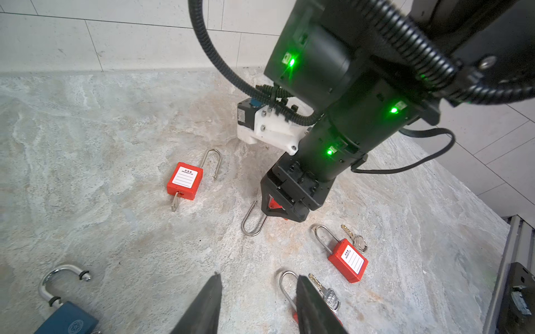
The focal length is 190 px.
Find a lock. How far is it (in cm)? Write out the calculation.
Pixel: (348, 260)
Opposite edges: (330, 261), (349, 242)
Span in the image = √((349 - 330)² + (261 - 242)²) = 27 px
True span ≈ 4.2 cm
Depth = focal length · true span / span in the image = 190 · 4.2 / 27 = 29.6 cm
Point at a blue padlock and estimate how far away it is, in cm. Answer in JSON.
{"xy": [69, 320], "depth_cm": 17.0}
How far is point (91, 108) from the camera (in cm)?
32.4
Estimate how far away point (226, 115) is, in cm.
41.1
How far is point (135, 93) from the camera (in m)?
0.37
